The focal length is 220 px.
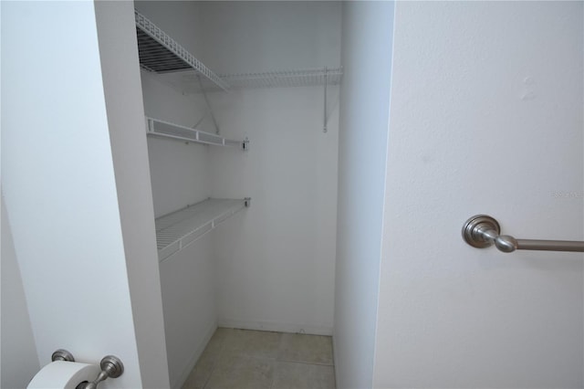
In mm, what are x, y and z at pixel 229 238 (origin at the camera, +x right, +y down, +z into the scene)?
(-510, 361, 1824)

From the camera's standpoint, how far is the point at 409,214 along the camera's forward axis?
499 millimetres

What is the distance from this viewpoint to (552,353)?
517 millimetres

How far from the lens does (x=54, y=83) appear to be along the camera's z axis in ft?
1.67

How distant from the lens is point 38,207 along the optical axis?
56cm

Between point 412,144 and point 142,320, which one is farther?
point 142,320

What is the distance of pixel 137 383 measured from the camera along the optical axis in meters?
0.62

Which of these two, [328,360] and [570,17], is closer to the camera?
[570,17]

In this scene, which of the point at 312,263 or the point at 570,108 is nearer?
the point at 570,108

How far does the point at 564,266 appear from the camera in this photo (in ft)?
1.59

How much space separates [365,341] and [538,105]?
0.73 metres

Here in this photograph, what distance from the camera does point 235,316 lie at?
194 centimetres

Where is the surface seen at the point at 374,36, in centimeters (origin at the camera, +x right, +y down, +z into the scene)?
(24, -46, 65)

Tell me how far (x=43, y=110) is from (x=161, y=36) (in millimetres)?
523

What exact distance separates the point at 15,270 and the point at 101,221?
292mm

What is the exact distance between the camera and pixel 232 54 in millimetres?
1626

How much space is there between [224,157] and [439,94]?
151 centimetres

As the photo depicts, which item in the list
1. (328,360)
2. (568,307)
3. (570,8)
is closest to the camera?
(570,8)

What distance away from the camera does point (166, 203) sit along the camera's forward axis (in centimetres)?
128

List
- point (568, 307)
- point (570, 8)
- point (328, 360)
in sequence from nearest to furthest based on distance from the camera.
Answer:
point (570, 8)
point (568, 307)
point (328, 360)

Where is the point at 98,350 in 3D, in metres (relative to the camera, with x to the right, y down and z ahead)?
(-0.53, 0.43, 0.62)

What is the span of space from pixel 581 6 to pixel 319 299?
6.19 ft

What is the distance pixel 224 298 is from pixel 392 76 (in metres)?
2.02
